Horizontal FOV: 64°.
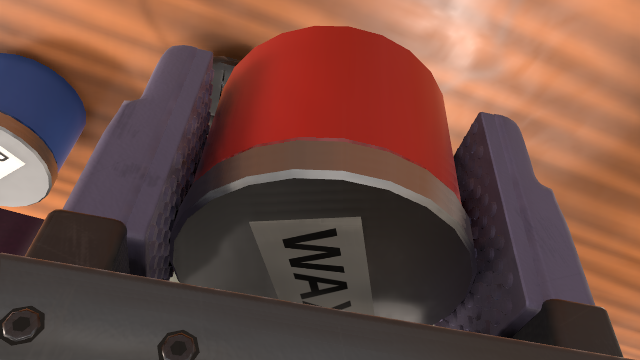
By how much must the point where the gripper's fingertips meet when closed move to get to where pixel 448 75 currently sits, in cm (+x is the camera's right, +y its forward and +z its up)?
(5.9, 11.5, 4.0)

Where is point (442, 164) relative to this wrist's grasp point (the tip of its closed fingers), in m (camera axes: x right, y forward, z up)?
(0.021, -0.031, -0.007)

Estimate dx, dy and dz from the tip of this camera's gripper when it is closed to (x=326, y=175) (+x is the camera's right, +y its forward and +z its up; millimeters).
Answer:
(-2, -48, -9)

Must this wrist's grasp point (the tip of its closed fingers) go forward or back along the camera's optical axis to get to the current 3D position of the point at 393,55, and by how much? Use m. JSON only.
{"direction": "back", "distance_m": 0.018}

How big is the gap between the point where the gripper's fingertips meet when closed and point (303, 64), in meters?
0.03

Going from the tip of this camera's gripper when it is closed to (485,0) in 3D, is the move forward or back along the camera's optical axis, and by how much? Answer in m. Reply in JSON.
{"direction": "forward", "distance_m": 0.087}

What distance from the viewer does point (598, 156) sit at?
27.8 cm

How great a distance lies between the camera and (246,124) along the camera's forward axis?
0.10 m

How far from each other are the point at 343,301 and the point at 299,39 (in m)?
0.06

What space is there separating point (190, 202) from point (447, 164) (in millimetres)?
51

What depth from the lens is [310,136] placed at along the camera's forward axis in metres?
0.09

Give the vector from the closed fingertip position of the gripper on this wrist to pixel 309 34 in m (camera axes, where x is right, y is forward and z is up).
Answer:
(-0.005, -0.017, 0.022)

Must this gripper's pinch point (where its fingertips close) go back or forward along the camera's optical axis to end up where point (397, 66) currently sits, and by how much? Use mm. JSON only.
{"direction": "back", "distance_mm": 20}

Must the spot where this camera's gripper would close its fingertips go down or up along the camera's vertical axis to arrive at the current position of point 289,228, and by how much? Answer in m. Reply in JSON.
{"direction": "down", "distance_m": 0.019}

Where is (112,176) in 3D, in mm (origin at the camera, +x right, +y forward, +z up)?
(-34, 83, 1)

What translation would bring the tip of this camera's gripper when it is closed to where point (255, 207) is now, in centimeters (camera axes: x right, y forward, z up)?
(-1.4, -4.2, -1.5)

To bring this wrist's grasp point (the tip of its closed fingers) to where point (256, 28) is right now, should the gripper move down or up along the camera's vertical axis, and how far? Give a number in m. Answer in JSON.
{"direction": "up", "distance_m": 0.059}

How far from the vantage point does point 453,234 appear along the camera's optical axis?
0.09m

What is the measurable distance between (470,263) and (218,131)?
2.24 inches

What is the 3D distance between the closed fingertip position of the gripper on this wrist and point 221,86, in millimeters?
118
